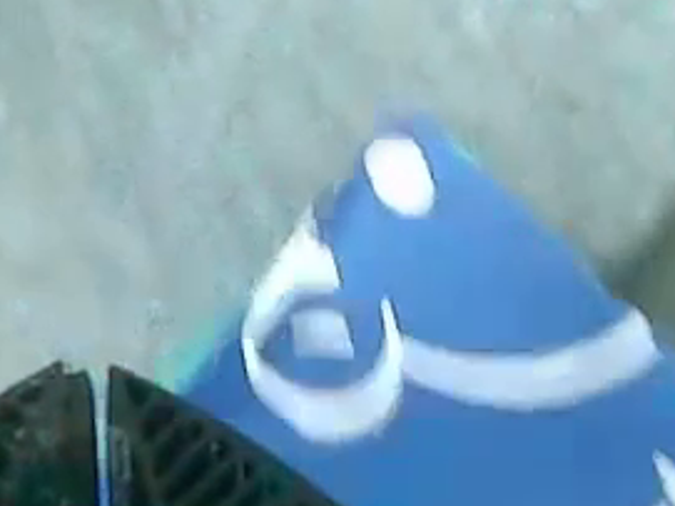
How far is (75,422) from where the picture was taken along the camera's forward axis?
0.410 ft

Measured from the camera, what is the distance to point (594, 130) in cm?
26.4

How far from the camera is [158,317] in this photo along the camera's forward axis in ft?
0.763

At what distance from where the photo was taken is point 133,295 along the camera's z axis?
22.9 cm

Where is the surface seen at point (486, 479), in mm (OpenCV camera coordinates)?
(26, 40, 207)

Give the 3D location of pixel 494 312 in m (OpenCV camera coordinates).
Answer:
(0.028, 0.011, 0.212)

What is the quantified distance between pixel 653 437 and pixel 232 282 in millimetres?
85

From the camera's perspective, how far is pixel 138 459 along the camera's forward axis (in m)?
0.116

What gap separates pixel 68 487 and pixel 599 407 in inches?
4.73

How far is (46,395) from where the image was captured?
126 millimetres

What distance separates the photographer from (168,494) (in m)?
0.110

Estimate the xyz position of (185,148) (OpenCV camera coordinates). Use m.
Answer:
(-0.031, -0.021, 0.228)

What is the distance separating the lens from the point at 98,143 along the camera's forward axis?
0.722 feet

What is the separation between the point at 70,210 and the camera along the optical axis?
8.69 inches

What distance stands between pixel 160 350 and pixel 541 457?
7.8 centimetres
